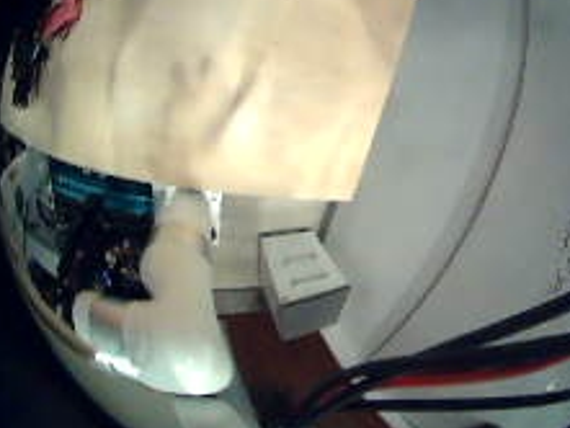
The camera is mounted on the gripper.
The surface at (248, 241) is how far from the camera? 139.8cm from the camera.
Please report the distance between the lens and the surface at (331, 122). It's 32.1cm away.
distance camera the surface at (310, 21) Roughly 20.5cm.
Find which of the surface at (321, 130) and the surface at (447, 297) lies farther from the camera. The surface at (447, 297) sits farther back.
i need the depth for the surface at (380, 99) 31.2cm, roughly.
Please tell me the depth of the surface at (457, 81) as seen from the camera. I'd say 41.3cm.
